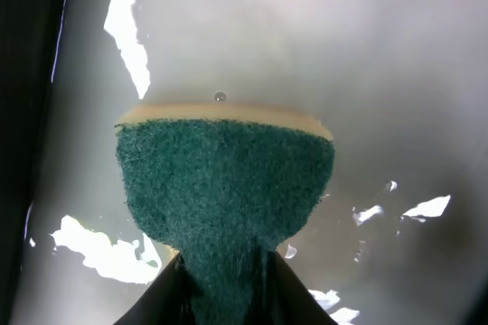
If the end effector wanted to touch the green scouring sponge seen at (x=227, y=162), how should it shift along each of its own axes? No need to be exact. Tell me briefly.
Approximately 1 mm right, 41 mm up and 6 mm back.
